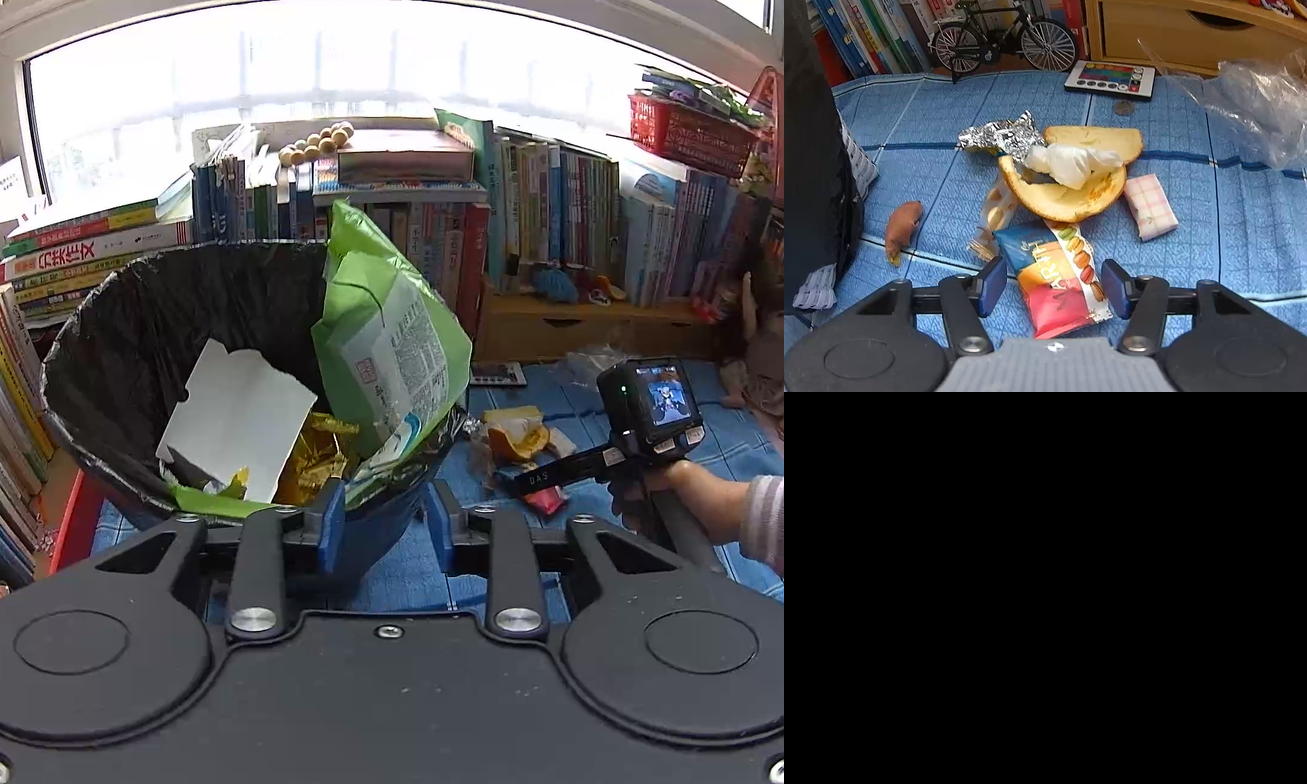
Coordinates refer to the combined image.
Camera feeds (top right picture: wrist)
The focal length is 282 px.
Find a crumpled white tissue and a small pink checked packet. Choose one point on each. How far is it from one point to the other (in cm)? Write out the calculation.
Crumpled white tissue: pixel (1071, 165), depth ≈ 18.2 cm
Small pink checked packet: pixel (1150, 202), depth ≈ 18.0 cm
Gap in the image plane ≈ 5.8 cm
Depth gap = 18.2 - 18.0 = 0.2 cm
Total distance = √(gap in the image plane² + depth gap²) = √(5.8² + 0.2²) = 5.8 cm
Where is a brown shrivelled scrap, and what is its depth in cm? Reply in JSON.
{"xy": [903, 221], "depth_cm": 19.9}
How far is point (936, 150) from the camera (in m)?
0.253
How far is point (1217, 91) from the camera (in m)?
0.220
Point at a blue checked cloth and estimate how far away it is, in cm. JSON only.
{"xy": [1249, 242], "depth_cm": 16.2}
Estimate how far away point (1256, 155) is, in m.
0.186
